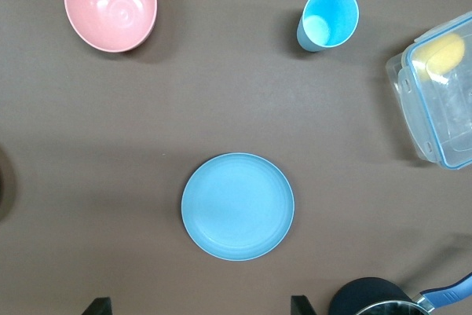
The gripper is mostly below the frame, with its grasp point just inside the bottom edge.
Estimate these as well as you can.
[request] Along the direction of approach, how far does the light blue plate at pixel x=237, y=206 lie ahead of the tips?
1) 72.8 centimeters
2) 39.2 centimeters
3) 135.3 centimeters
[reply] 2
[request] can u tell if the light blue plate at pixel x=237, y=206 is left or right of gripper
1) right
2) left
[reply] 1
